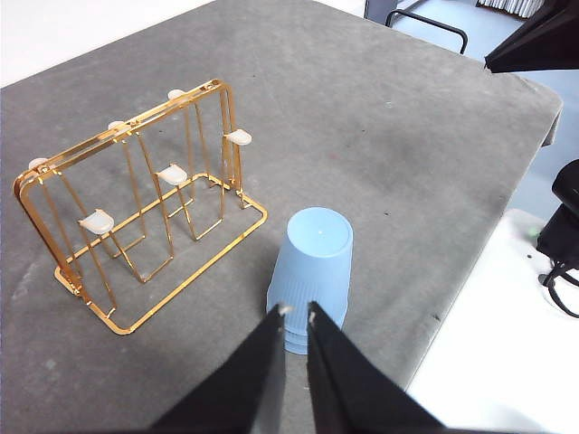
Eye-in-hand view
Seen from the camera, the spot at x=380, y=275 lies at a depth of 500 mm.
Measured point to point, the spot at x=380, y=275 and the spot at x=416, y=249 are 68 mm apart.
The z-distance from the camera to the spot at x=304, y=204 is 572 mm.
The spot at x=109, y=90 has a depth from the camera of 721 mm.
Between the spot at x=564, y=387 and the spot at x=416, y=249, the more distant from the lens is the spot at x=416, y=249.
